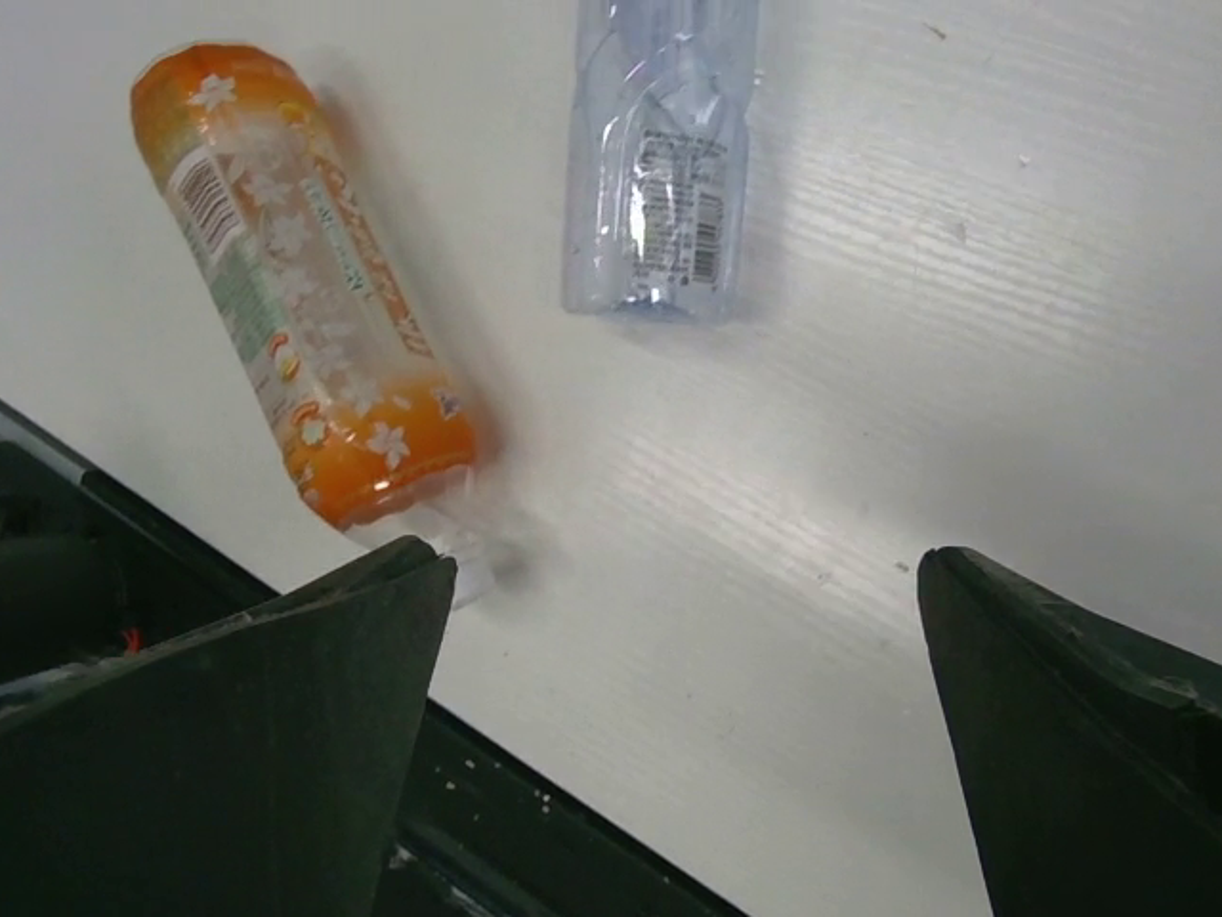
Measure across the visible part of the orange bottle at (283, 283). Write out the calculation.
Real size ~ 5.9 cm
Edge pixels: (221, 312), (377, 240)
Size in the image = sqrt((377 - 221)**2 + (312 - 240)**2) = 172 px
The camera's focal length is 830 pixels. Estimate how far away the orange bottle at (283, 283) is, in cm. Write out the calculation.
Depth = focal length * real size / size in the image = 830 * 5.9 / 172 = 28.5 cm
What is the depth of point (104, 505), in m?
0.399
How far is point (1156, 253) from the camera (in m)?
0.239
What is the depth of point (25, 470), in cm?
41.5
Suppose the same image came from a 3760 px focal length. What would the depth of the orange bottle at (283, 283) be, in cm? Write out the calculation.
Depth = focal length * real size / size in the image = 3760 * 5.9 / 172 = 129.0 cm
